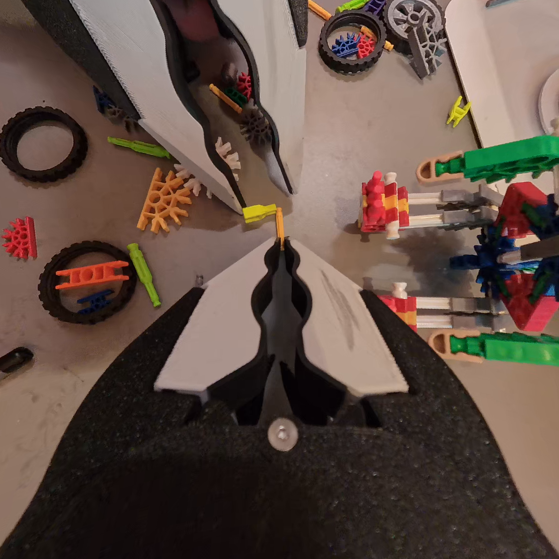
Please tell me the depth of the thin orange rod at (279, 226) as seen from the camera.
Along the camera's viewing axis, the thin orange rod at (279, 226) is 150 millimeters out.

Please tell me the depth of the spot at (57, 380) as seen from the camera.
Along the camera's viewing axis, the spot at (57, 380) is 140 millimeters out.

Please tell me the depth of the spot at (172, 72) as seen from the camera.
Along the camera's viewing axis, the spot at (172, 72) is 100 millimeters out.

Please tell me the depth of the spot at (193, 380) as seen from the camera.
Along the camera's viewing axis, the spot at (193, 380) is 67 millimeters out.

